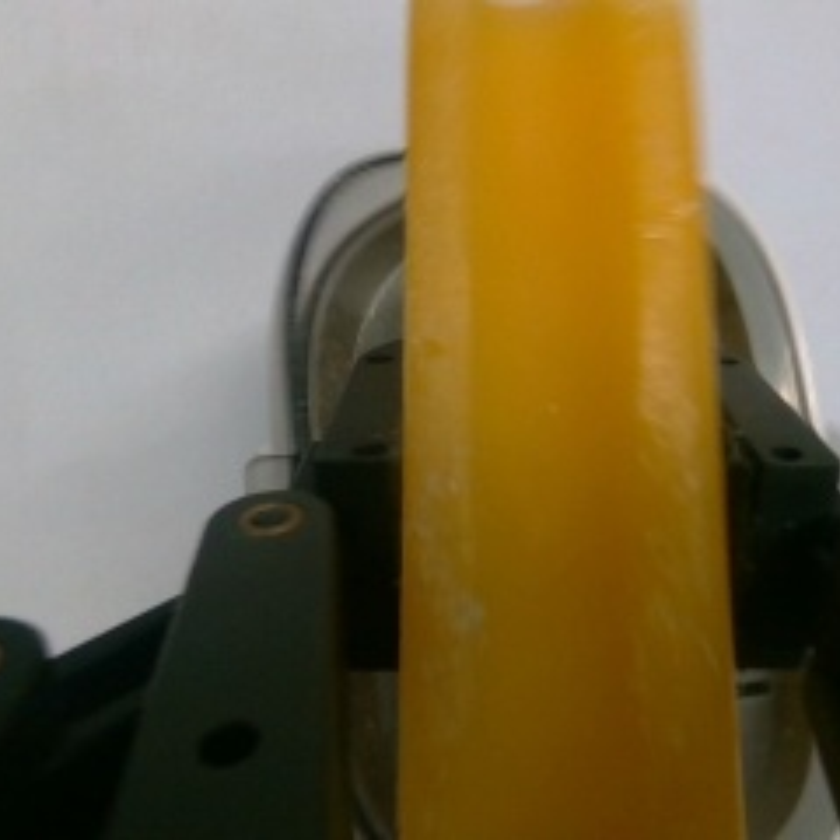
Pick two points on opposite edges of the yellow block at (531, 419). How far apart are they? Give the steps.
Physical size: about 3.1 cm
Edge pixels: (407, 419), (719, 419)
Size in pixels = 719 - 407 = 312 px
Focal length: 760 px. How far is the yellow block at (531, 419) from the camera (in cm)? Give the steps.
Distance = focal length * physical size / size in pixels = 760 * 3.1 / 312 = 7.6 cm
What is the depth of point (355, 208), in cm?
12.6
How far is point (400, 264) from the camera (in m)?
0.140
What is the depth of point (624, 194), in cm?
7.8
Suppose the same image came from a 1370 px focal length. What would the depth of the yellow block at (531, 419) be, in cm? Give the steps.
Distance = focal length * physical size / size in pixels = 1370 * 3.1 / 312 = 13.6 cm
